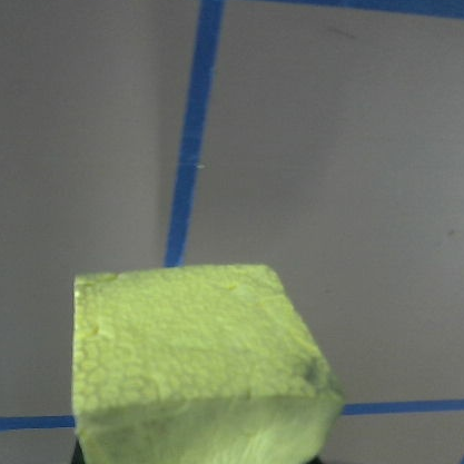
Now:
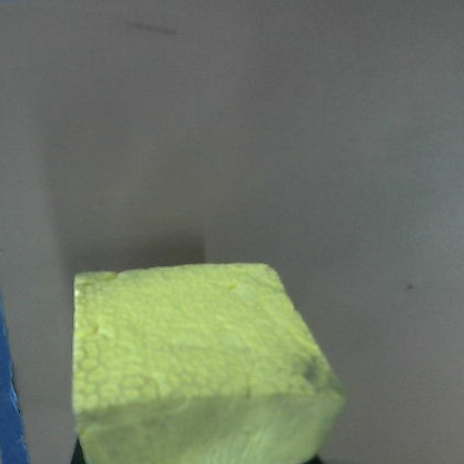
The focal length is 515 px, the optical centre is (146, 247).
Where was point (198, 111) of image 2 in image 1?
[338, 92]
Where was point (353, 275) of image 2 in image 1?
[408, 221]
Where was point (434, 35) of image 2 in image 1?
out of view
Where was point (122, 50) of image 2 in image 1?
[300, 43]
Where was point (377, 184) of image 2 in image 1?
[440, 160]
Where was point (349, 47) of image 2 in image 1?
[446, 63]
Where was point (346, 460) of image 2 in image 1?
on the gripper
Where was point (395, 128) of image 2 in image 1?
[462, 123]
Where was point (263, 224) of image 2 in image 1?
[359, 176]
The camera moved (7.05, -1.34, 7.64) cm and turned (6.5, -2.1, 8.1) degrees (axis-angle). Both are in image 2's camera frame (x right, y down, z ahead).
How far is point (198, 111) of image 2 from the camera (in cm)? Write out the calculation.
Same point in image 1: (338, 92)
Lens distortion: small
Corrected for the turn = (338, 92) rotated by (-6.5, 2.1, -8.1) degrees = (334, 126)
Disparity in x = 334 - 198 = 136 px
Pixels from centre = 334 - 146 = 188 px
Depth = (focal length * move right - pixels from centre * move ahead) / disparity = (515 * 7.05 - 188 * 7.64) / 136 = (3630.75 - 1436.32) / 136 = 2194.43 / 136 = 16.1 cm
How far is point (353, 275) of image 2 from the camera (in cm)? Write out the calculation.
Same point in image 1: (408, 221)
Lens distortion: small
Corrected for the turn = (408, 221) rotated by (-6.5, 2.1, -8.1) degrees = (429, 241)
Disparity in x = 429 - 353 = 76 px
Pixels from centre = 429 - 146 = 283 px
Depth = (focal length * move right - pixels from centre * move ahead) / disparity = (515 * 7.05 - 283 * 7.64) / 76 = (3630.75 - 2162.12) / 76 = 1468.63 / 76 = 19.3 cm
